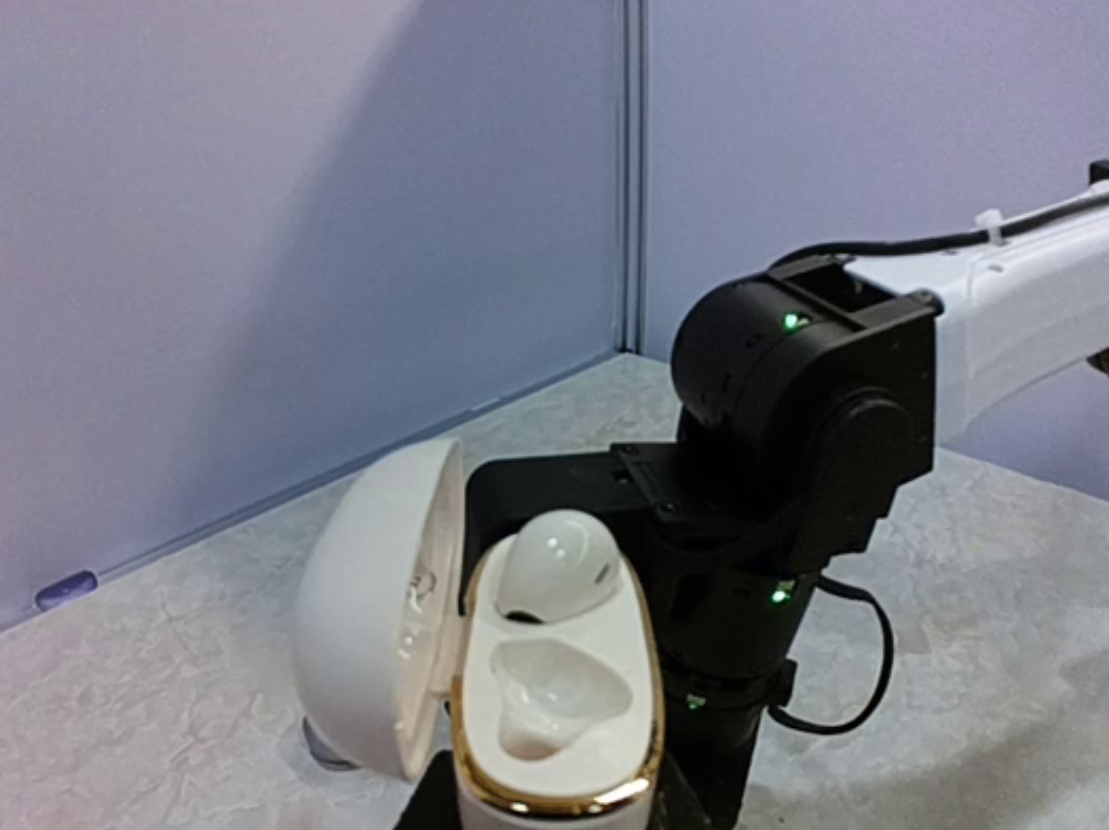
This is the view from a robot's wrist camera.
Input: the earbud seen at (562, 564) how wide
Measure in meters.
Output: 0.014 m
